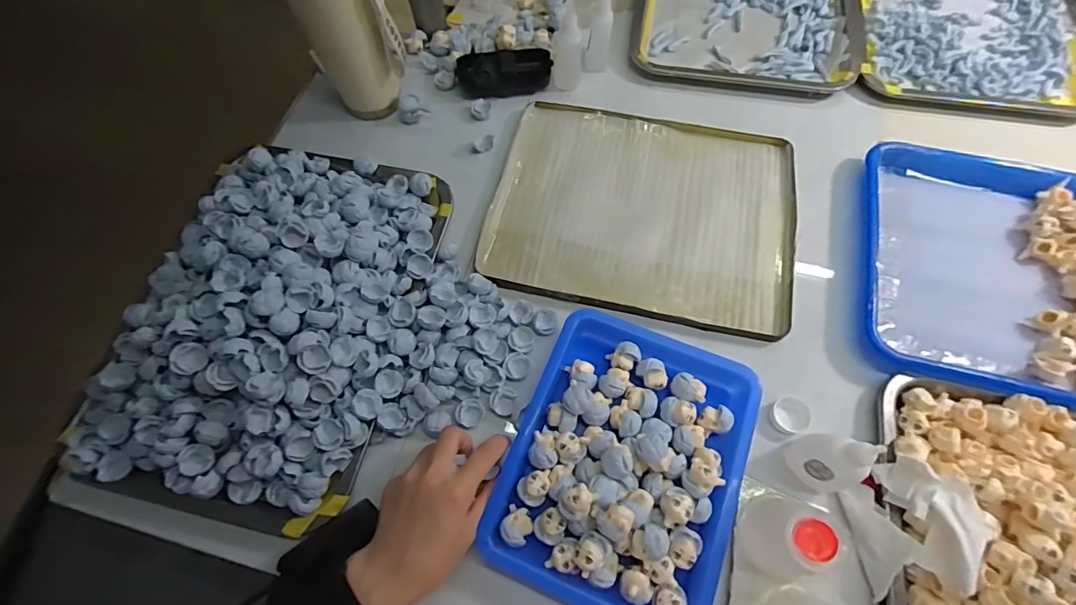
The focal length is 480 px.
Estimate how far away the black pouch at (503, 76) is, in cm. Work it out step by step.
Endpoints: (455, 76), (551, 70)
Actual size ≈ 11.5 cm
Size in pixels = √((551 - 455)² + (76 - 70)²) = 96 px
Distance = focal length · actual size / size in pixels = 480 · 11.5 / 96 = 57.5 cm
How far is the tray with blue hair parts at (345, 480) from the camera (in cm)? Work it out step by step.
Endpoints: (440, 178), (194, 515)
Actual size ≈ 36.5 cm
Size in pixels = √((440 - 194)² + (515 - 178)²) = 417 px
Distance = focal length · actual size / size in pixels = 480 · 36.5 / 417 = 42.0 cm
